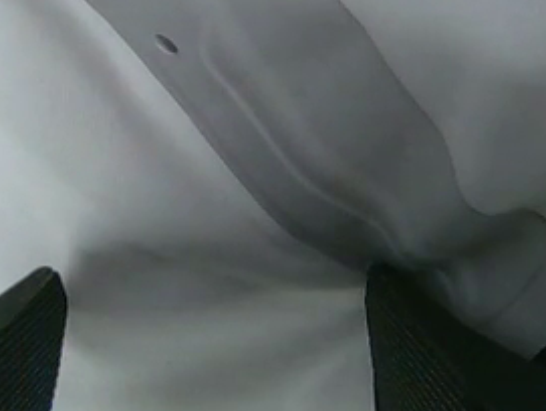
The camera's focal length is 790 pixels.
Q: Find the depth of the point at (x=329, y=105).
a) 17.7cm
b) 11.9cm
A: b) 11.9cm
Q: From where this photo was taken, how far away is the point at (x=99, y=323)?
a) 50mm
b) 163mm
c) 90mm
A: b) 163mm
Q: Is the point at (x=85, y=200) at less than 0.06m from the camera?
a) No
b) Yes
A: a) No
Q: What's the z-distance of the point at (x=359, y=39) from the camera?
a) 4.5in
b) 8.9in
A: a) 4.5in
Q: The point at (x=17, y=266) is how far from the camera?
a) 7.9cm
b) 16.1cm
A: b) 16.1cm
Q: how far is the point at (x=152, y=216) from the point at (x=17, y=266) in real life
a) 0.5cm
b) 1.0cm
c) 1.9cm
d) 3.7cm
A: d) 3.7cm
